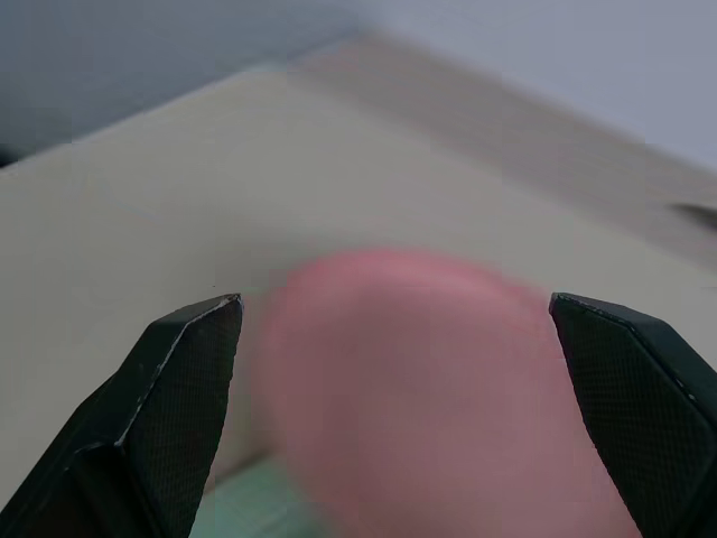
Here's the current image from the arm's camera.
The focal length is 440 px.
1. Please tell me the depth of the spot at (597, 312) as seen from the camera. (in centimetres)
around 8.3 cm
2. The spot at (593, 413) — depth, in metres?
around 0.084 m
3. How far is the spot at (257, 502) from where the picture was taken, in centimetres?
around 17.1 cm
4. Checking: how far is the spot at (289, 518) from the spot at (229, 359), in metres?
around 0.109 m
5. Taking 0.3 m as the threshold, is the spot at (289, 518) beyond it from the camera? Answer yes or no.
no
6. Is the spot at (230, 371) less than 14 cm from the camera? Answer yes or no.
yes
